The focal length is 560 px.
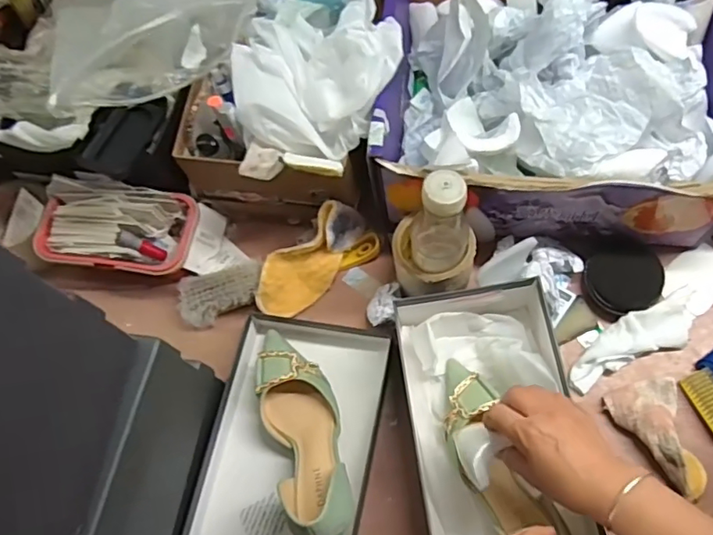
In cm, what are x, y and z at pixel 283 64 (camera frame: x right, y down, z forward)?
(-6.7, -20.0, 60.9)

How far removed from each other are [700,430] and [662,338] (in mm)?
111

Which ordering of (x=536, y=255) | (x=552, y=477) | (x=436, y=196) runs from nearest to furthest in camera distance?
(x=552, y=477) < (x=436, y=196) < (x=536, y=255)

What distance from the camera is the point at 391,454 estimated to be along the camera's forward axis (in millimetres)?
598

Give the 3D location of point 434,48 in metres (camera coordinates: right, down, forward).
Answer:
(0.102, -0.268, 0.716)

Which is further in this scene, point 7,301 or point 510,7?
point 510,7

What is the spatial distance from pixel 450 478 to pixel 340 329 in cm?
20.6

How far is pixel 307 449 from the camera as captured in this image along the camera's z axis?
572 mm

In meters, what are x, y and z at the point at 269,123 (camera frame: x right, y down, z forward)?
(-0.081, -0.142, 0.609)

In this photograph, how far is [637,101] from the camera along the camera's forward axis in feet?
1.78

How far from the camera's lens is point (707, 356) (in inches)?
22.93

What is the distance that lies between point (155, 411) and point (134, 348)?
6.1 cm

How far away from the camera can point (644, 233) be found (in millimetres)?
618

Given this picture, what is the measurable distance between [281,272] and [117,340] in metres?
0.24

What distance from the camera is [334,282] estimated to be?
67.9cm

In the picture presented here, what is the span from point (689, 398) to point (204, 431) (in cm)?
51.8

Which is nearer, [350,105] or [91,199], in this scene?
[350,105]

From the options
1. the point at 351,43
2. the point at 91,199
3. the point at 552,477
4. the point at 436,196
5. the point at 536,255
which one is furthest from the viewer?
the point at 91,199

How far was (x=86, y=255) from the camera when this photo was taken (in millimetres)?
684

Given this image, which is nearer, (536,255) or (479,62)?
(536,255)

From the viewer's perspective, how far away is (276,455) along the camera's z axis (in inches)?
24.10

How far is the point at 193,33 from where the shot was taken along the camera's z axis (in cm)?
66.6

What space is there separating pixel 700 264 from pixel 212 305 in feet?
1.90
